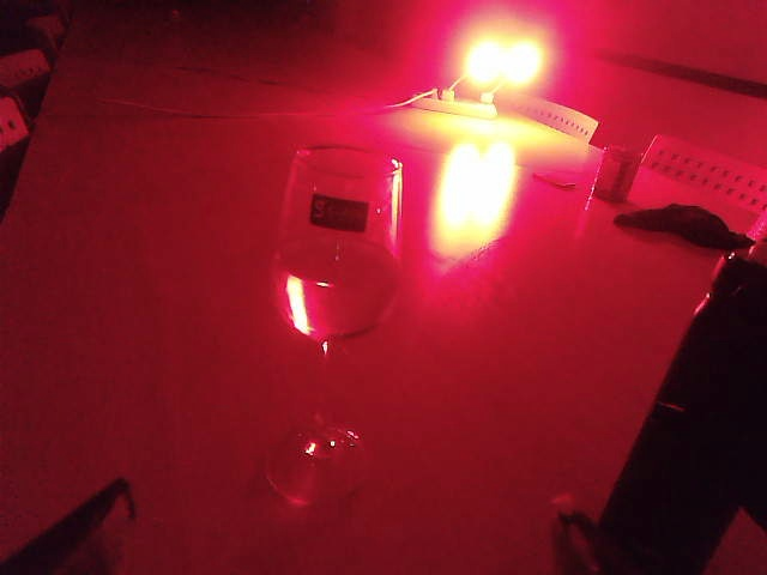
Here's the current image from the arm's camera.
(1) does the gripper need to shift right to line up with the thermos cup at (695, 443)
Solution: Yes.
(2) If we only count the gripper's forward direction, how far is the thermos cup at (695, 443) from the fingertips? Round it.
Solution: 15 cm.
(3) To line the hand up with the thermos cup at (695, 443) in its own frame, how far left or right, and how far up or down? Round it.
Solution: Right 17 cm and down 13 cm.
